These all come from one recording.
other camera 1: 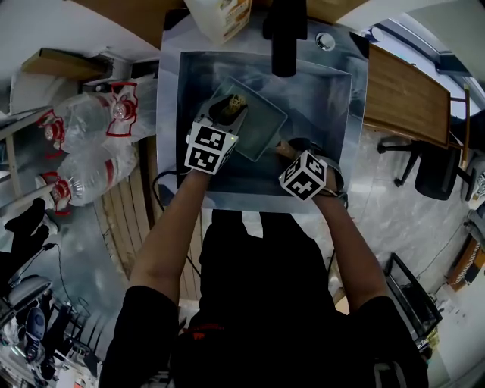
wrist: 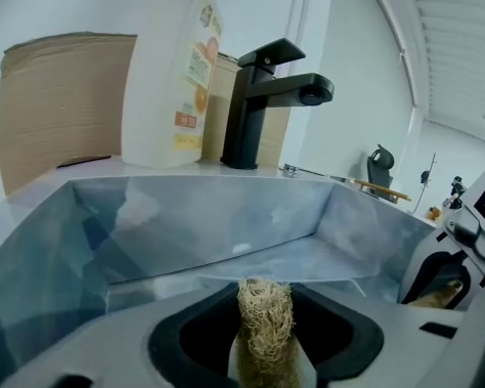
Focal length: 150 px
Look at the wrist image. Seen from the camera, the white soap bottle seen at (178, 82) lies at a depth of thirteen centimetres.
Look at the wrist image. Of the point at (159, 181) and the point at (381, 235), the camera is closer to the point at (159, 181).
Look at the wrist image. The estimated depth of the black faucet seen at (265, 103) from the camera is nineteen centimetres.
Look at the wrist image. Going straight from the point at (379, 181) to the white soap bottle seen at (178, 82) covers one hundred forty centimetres.
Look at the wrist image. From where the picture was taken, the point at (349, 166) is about one hundred four centimetres away.
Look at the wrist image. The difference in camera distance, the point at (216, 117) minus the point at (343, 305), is twenty-three centimetres.
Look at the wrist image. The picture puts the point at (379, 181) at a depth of ninety-five centimetres.
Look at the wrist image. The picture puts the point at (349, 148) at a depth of ninety-six centimetres.
